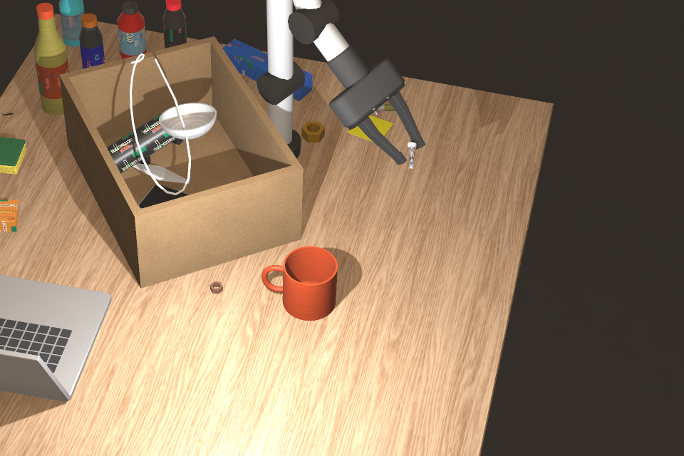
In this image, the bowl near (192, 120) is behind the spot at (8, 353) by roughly 0.5m.
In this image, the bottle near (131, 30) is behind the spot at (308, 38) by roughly 0.4m.
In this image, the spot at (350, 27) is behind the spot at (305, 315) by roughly 1.7m.
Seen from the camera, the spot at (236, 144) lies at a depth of 2.7m.
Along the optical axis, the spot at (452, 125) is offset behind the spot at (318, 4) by 0.4m.
